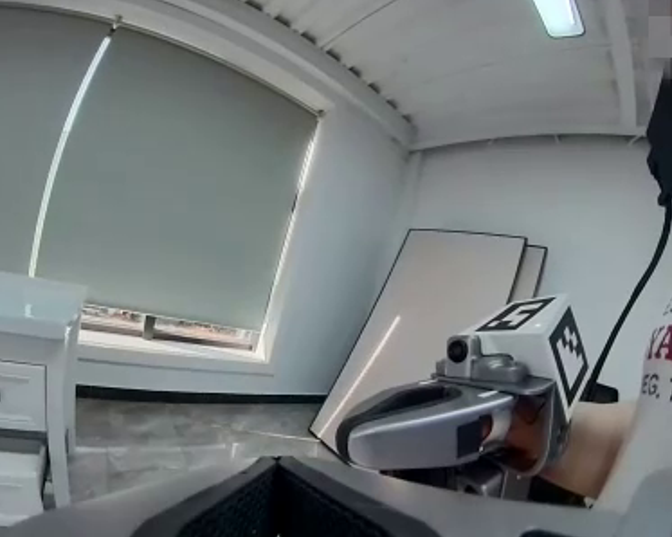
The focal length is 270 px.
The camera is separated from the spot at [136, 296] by 5.3 feet.
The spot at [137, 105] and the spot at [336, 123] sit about 5.3 feet from each other.
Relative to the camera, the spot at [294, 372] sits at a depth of 7.6 feet.
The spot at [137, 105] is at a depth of 5.1 feet.
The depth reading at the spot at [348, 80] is 7.7 feet.
